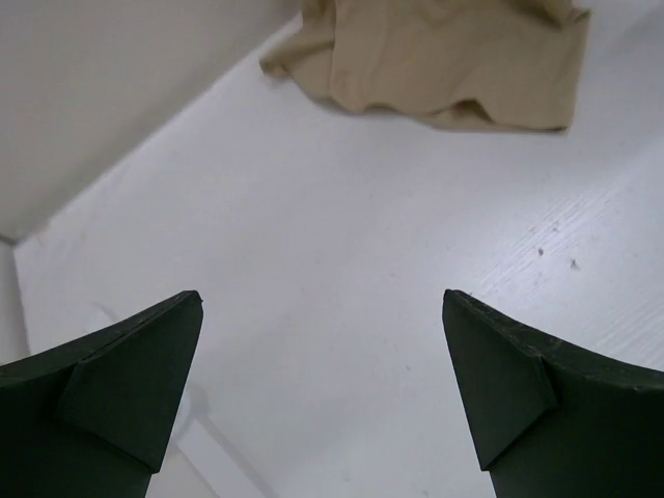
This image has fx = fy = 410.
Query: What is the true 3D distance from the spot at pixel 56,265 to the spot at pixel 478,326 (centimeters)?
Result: 61.5 centimeters
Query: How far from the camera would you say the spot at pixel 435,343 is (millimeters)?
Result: 348 millimeters
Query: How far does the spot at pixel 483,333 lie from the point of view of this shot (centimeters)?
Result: 11.0 centimeters
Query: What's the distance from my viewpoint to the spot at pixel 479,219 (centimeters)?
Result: 37.8 centimeters
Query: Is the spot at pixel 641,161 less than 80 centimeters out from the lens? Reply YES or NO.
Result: YES
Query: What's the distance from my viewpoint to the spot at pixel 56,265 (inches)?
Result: 21.9 inches
